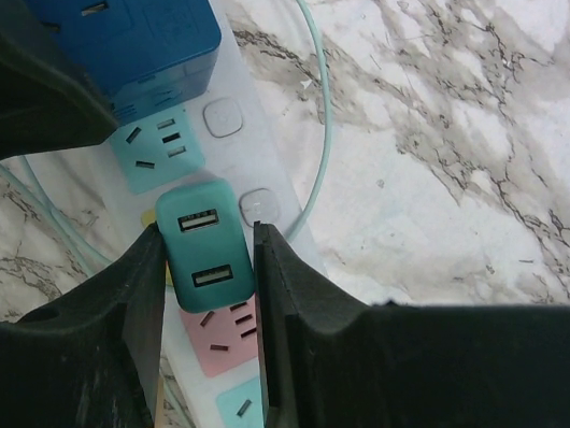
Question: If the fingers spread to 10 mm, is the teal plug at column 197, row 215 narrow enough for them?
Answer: No

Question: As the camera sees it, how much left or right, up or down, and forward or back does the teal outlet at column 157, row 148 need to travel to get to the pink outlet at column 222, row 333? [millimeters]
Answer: 28 to the right / 79 down / 1 back

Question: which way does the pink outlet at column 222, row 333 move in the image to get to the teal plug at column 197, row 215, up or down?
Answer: up

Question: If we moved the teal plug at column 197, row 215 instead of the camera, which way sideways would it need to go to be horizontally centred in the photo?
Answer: right

